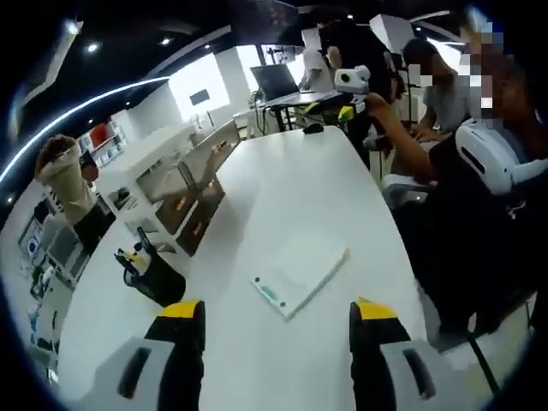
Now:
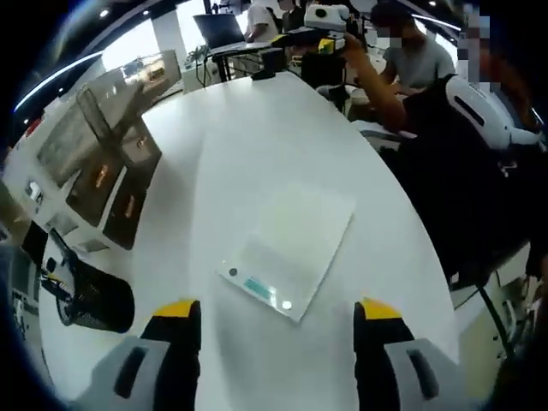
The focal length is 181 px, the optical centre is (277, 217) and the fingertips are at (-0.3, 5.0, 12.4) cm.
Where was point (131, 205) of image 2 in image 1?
[199, 226]
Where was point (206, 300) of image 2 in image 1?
[235, 298]
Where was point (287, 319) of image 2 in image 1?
[281, 314]
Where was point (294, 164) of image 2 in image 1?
[318, 214]
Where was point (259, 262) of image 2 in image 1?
[275, 276]
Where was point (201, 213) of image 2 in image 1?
[247, 241]
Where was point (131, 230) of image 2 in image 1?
[195, 244]
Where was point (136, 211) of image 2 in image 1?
[201, 231]
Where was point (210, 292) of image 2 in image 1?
[240, 292]
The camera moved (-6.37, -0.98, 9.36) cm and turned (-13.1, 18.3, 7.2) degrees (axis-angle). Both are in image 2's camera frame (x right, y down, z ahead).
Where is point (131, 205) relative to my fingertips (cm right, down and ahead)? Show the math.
Same point in image 1: (199, 226)
Lens distortion: too large to triangulate
Depth by eye ~ 20.1 cm
Right of the camera ~ -21.3 cm
Down from the camera ~ -1.8 cm
Offset = (right, down, depth) - fingertips = (-21.3, -1.8, 20.1) - (-0.3, 5.0, 12.4) = (-21.0, -6.8, 7.7) cm
If I closed now, would that point be between the fingertips? no
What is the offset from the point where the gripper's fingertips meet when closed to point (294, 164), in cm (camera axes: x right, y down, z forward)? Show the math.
Same point in image 1: (318, 214)
Lens distortion: small
Without the rotation = (318, 214) rotated by (13.1, -18.3, -7.2) degrees = (256, 170)
Parallax in x = 256 - 294 = -38 px
Pixels from centre = 256 - 277 = -21 px
Depth = (focal length * move right - pixels from centre * move ahead) / parallax = (181 * (-6.37) - (-21) * 9.36) / (-38) = (-1152.97 - (-196.56)) / (-38) = -956.41 / (-38) = 25.2 cm
Right of the camera ~ 2.4 cm
Down from the camera ~ -7.5 cm
Offset = (right, down, depth) - fingertips = (2.4, -7.5, 25.2) - (-0.3, 5.0, 12.4) = (2.7, -12.5, 12.8) cm
If I closed now, would that point be between the fingertips? no
